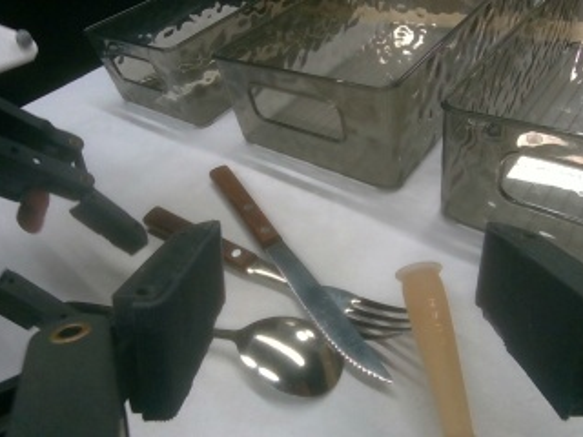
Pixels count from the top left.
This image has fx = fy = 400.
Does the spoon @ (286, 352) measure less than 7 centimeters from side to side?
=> yes
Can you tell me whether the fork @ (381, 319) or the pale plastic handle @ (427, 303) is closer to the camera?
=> It's the pale plastic handle.
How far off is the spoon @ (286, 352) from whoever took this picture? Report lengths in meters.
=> Roughly 0.191 meters.
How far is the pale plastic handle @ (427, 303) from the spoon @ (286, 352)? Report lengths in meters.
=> Close to 0.071 meters.
